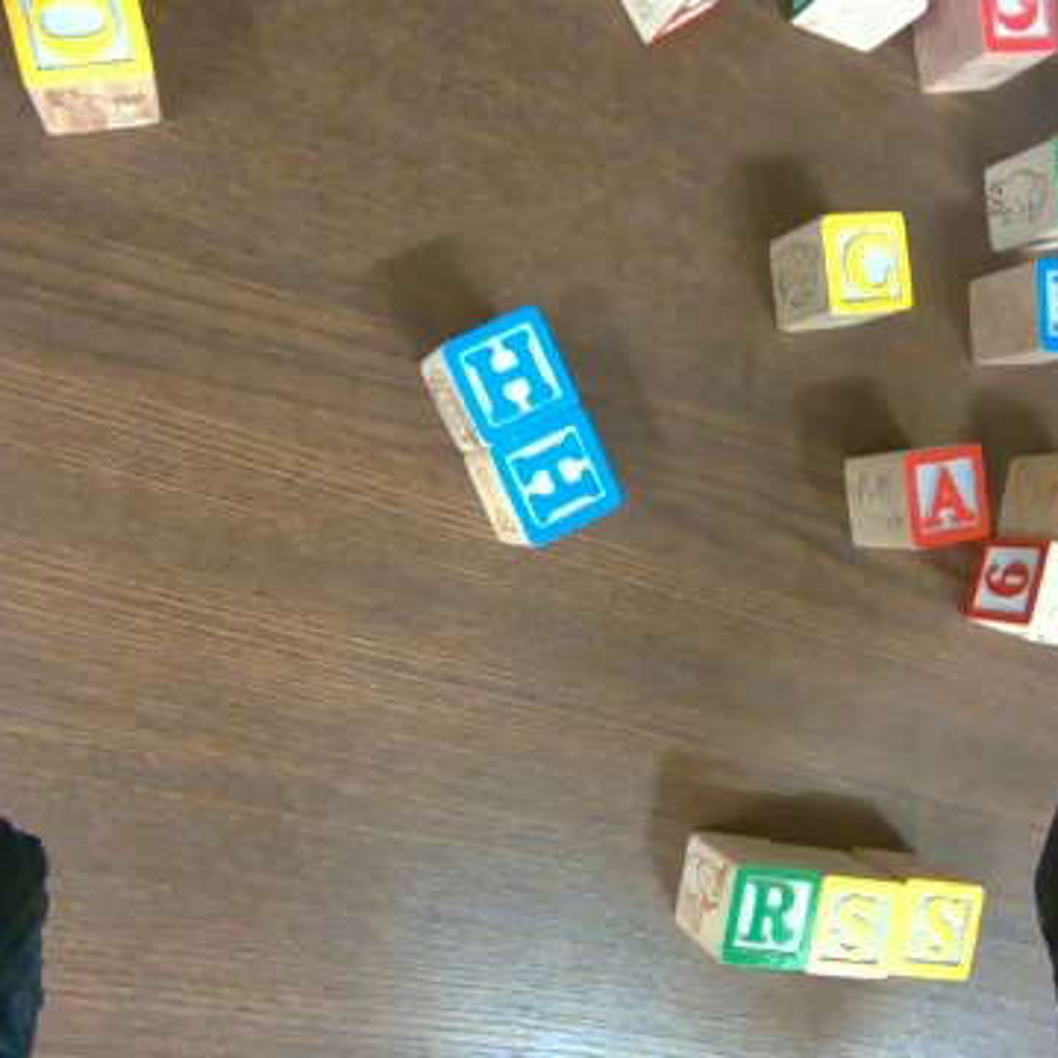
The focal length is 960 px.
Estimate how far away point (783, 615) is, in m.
0.319
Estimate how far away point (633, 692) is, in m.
0.304
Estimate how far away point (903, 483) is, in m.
0.299
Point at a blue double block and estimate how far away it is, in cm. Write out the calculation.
Position in the image: (506, 368)
Edge pixels: (487, 324), (580, 527)
Span in the image = sqrt((580 - 487)^2 + (527 - 324)^2) = 223 px
Actual span: about 6.1 cm
Distance from the camera = focal length * actual span / span in the image = 960 * 6.1 / 223 = 26.3 cm
